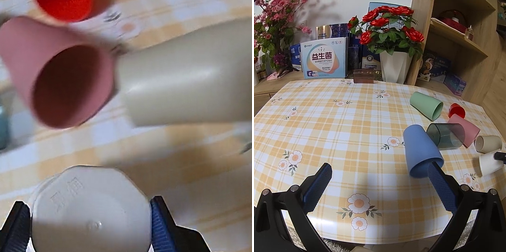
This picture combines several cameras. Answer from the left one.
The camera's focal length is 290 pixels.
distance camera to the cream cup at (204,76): 16.6 centimetres
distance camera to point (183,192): 19.2 centimetres
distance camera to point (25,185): 21.5 centimetres
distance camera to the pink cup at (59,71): 24.5 centimetres
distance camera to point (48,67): 24.6 centimetres
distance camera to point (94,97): 23.5 centimetres
